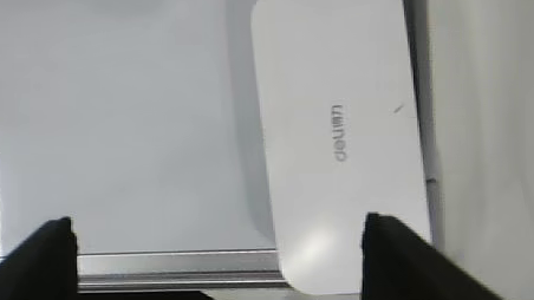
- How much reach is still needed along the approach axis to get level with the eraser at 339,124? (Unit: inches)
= 4.3
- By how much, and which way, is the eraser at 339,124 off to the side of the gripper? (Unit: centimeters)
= 5.1 to the right
